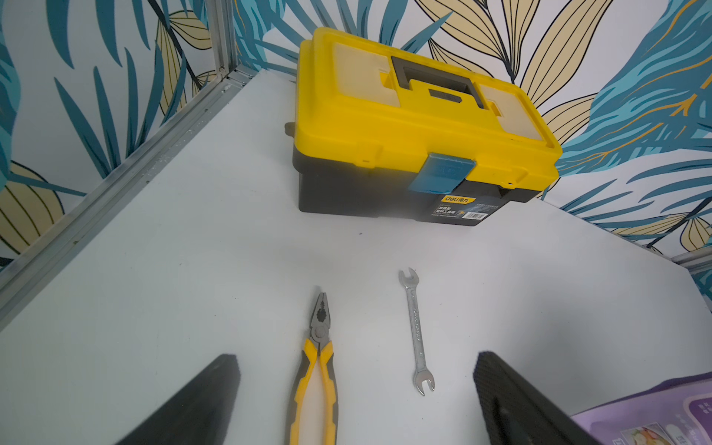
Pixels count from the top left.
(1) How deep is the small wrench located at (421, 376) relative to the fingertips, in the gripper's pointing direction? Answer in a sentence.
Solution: Along the tool axis, the small wrench located at (421, 376) sits beyond the tool tip by 0.131 m.
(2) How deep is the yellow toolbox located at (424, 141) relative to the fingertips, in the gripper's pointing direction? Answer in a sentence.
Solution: Along the tool axis, the yellow toolbox located at (424, 141) sits beyond the tool tip by 0.219 m.
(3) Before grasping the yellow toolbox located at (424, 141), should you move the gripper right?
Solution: yes
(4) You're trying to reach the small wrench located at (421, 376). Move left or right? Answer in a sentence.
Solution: Relative to my fingers, the small wrench located at (421, 376) is on my right.
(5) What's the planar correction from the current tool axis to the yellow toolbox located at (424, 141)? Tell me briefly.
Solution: It's 0.075 m right and 0.037 m up.
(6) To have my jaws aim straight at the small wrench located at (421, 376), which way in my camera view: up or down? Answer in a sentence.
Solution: Judging by the wrist camera, the tool tip reaches alignment with the small wrench located at (421, 376) by moving down.
